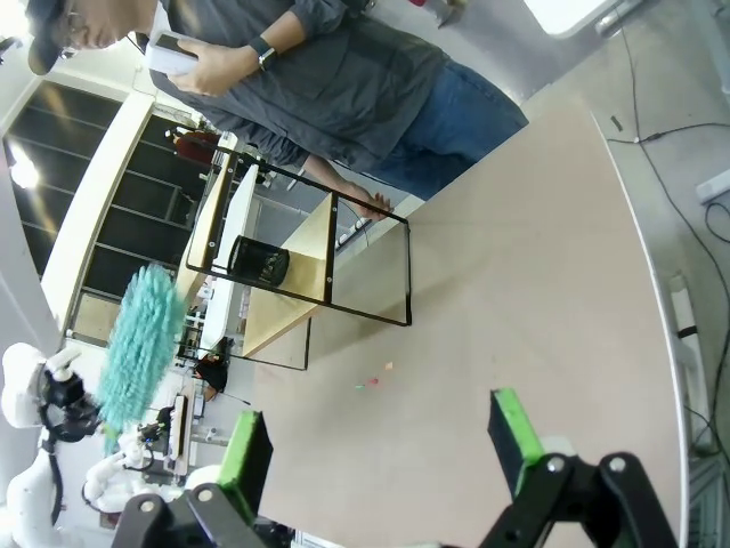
- sensor-to-pixel (605, 151) distance: 16.4 in
- straight-line distance pixel (592, 457) to pixel (502, 192): 14.7 in
- further back: pixel (339, 320) or pixel (592, 457): Pixel (339, 320)
